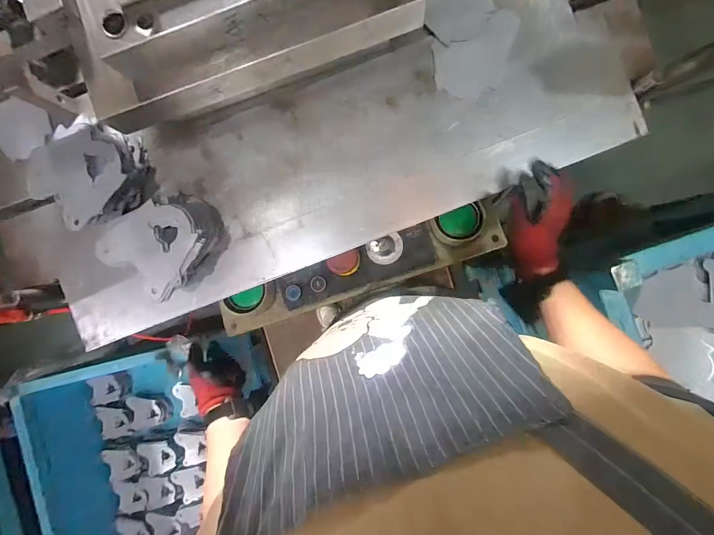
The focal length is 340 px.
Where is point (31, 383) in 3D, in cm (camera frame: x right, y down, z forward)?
(-115.8, 41.4, 122.5)

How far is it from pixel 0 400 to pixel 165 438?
0.54 m

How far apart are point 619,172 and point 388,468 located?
5.771 feet

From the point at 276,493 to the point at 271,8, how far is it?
0.48 m

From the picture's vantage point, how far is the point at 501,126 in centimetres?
53.4

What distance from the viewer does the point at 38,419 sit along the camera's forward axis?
122.3 centimetres

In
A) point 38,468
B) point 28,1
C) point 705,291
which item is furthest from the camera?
point 38,468

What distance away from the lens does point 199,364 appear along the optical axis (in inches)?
22.83

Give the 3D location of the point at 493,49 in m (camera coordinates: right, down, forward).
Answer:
(0.215, -0.343, 0.524)

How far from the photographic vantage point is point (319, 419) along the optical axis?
0.26m

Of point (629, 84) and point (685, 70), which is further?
point (685, 70)

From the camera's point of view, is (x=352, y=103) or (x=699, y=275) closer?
(x=352, y=103)

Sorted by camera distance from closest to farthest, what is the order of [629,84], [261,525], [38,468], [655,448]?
[655,448] → [261,525] → [629,84] → [38,468]

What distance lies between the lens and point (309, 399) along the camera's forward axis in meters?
0.28

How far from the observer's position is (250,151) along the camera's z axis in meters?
0.58

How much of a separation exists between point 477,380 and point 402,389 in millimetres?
57

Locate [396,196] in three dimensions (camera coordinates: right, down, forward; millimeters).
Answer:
(68, -121, 571)

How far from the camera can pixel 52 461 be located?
1260mm

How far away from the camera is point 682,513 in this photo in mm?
144

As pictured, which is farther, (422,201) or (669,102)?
(669,102)

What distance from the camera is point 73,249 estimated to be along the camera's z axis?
640mm

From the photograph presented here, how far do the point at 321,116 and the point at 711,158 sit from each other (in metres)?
1.76

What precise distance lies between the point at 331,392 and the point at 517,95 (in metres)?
0.53
